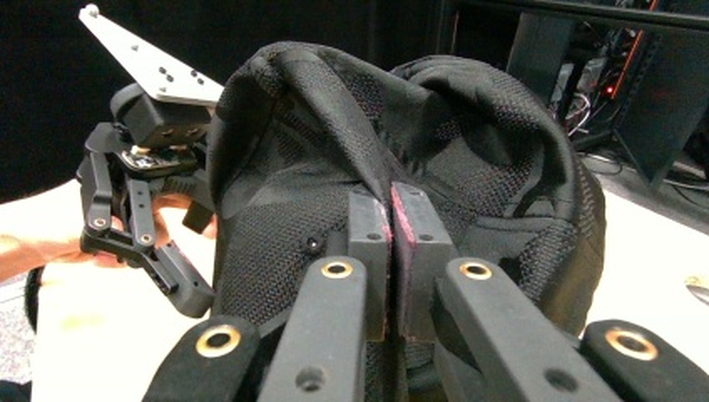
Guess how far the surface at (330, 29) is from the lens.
approximately 1122 mm
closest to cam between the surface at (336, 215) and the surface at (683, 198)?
the surface at (336, 215)
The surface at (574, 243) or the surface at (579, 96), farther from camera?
the surface at (579, 96)
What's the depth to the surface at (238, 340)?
approximately 57 mm
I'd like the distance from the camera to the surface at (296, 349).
approximately 53 mm
